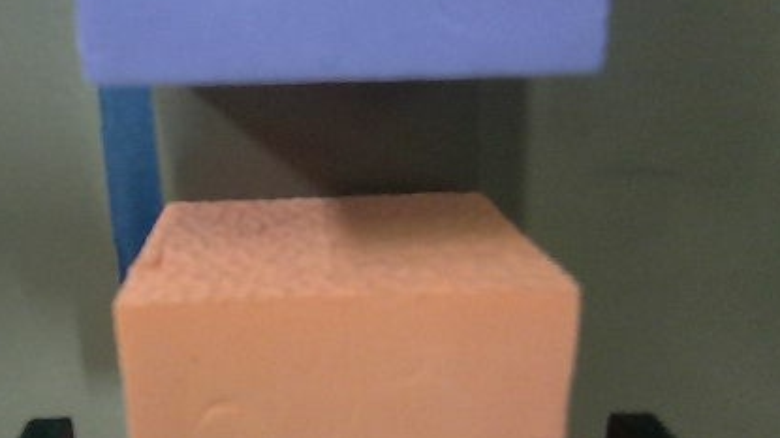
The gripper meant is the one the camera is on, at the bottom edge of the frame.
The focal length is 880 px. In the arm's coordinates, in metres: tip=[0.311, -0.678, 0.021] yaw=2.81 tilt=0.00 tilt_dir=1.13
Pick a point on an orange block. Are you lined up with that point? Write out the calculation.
Orange block: at (346, 365)
Where the gripper would land: (339, 434)
Gap right in the image ≈ -0.001 m
Gap up in the image ≈ 0.030 m
Image right, in the arm's axes = (cos(yaw), sin(yaw)) = (cos(2.81), sin(2.81)) = (-0.946, 0.326)
Image up, in the arm's axes = (-sin(yaw), cos(yaw)) = (-0.326, -0.946)
Move = gap right × image right + gap up × image up = -0.001 × (-0.946, 0.326) + 0.030 × (-0.326, -0.946) = (-0.009, -0.029) m
Target = tip + move = (0.311, -0.678) + (-0.009, -0.029) = (0.302, -0.707) m
Length of the move = √((-0.009)² + (-0.029)²) = 0.030 m
Lined up (within 0.02 m)? 0.030 ≥ 0.02, so no
